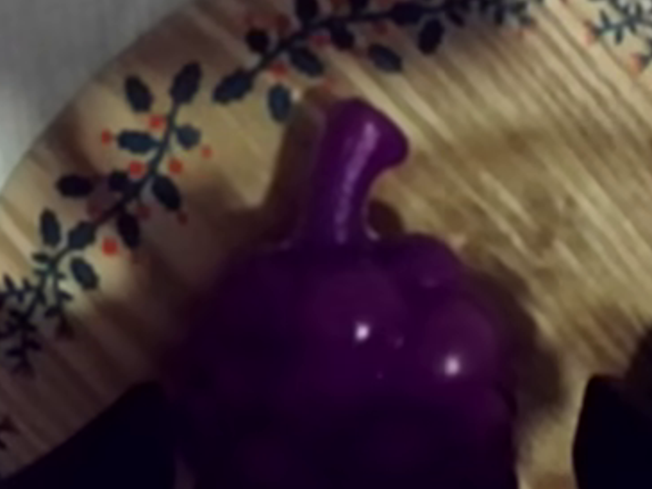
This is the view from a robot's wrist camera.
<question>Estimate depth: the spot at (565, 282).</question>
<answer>Roughly 16 cm.</answer>
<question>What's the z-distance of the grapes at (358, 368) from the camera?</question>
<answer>It's 10 cm away.</answer>
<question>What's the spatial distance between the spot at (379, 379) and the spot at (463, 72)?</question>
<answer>Around 8 cm.</answer>
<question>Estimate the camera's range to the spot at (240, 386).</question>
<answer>11 cm from the camera.</answer>
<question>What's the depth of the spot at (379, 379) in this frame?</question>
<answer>I'd say 10 cm.</answer>
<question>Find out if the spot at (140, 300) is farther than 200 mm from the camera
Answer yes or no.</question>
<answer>No.</answer>
